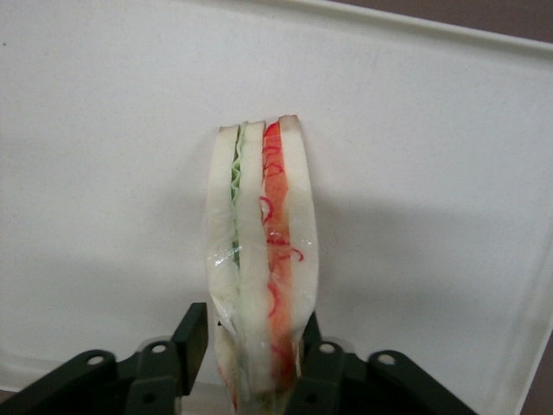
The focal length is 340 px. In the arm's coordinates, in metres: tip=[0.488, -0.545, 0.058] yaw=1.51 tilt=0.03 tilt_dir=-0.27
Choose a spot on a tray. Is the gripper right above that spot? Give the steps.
Tray: pixel (425, 116)
Spot straight below the gripper: (254, 319)
Error right in the picture ~ 0.098 m
Error up in the picture ~ 0.099 m
Picture right, in the arm's axes = (cos(yaw), sin(yaw)) = (cos(1.51), sin(1.51)) = (0.061, 0.998)
Picture up, in the arm's axes = (-sin(yaw), cos(yaw)) = (-0.998, 0.061)
Move = error right * picture right + error up * picture up = 0.098 * (0.061, 0.998) + 0.099 * (-0.998, 0.061) = (-0.093, 0.104) m
New position = tip + move = (0.488, -0.545) + (-0.093, 0.104) = (0.395, -0.441) m
Length of the move = sqrt((-0.093)**2 + 0.104**2) = 0.140 m
Lined up (within 0.02 m)? 0.140 >= 0.02, so no
